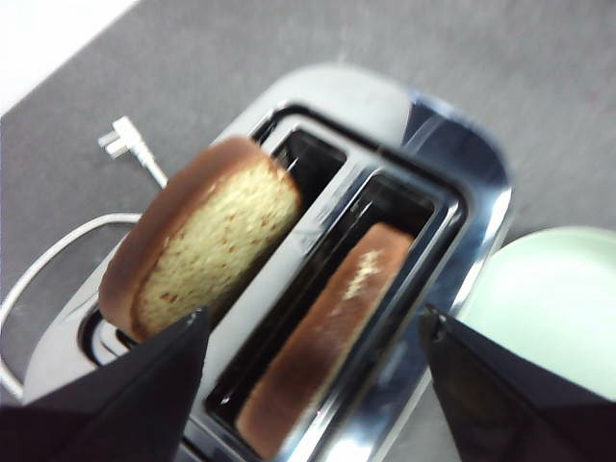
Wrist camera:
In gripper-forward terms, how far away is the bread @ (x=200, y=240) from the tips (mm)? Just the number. 69
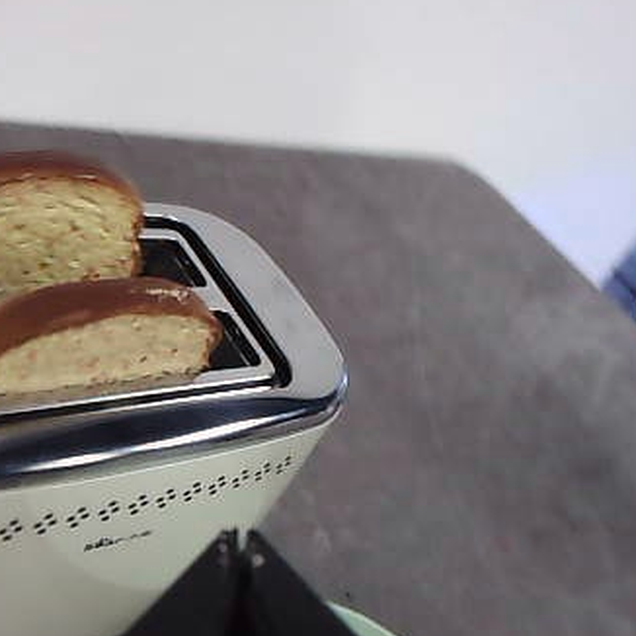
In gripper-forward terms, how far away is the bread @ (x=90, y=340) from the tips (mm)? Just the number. 192
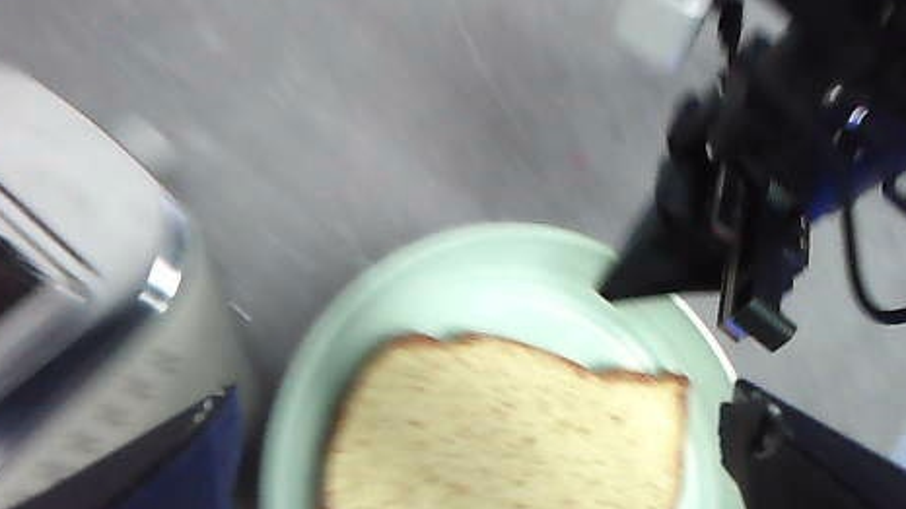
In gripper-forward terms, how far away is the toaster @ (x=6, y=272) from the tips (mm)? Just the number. 176
